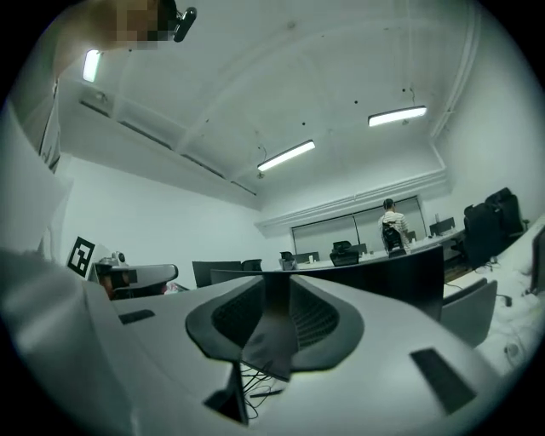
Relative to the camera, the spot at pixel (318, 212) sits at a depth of 307.4 cm.
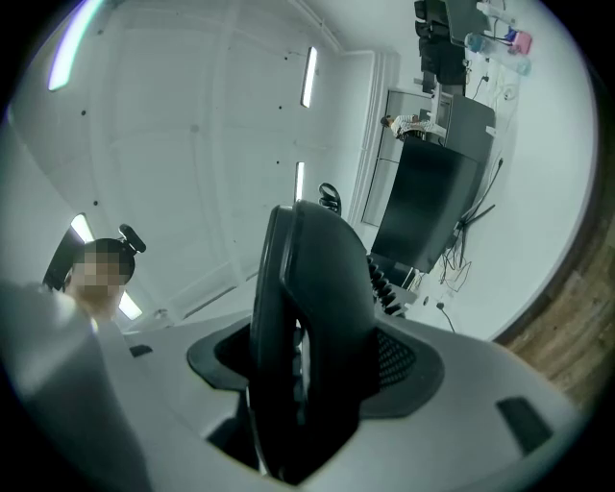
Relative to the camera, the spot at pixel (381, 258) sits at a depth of 112.7 cm.
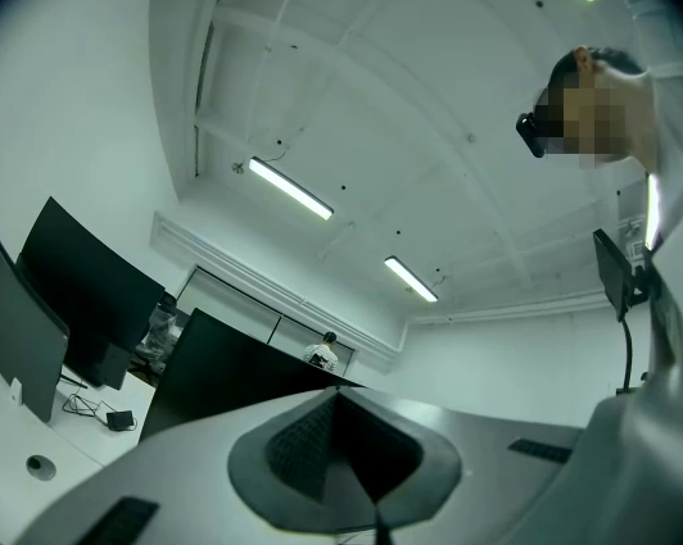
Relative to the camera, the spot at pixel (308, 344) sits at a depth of 356.1 cm.
